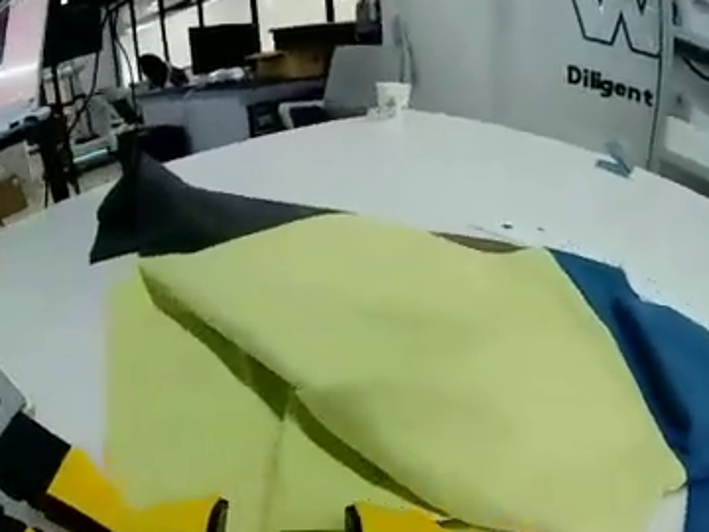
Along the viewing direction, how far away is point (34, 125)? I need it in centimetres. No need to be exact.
43 cm
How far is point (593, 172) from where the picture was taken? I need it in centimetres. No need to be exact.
61 cm
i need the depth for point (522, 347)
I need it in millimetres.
201 mm
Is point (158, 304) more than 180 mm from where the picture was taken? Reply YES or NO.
YES
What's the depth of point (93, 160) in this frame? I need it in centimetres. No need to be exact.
343 cm
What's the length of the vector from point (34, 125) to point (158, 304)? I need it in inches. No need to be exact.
17 in
